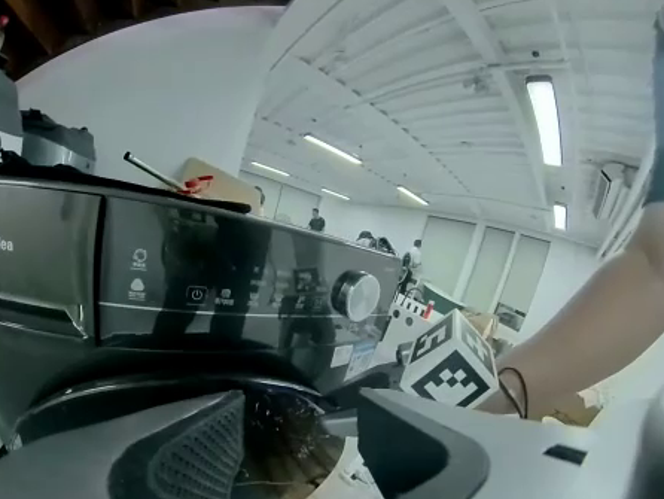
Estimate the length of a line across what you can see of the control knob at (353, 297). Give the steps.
Physical span ≈ 6.5 cm
Endpoints: (343, 316), (368, 272)
Apparent span = √((368 − 343)² + (316 − 272)²) = 51 px
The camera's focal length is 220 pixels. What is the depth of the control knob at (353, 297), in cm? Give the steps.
Depth = focal length × physical span ÷ apparent span = 220 × 6.5 ÷ 51 = 28.0 cm
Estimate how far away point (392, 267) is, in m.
0.331
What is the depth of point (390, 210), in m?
5.726
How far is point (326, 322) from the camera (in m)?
0.283
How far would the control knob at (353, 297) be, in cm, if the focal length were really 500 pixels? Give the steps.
Depth = focal length × physical span ÷ apparent span = 500 × 6.5 ÷ 51 = 63.7 cm
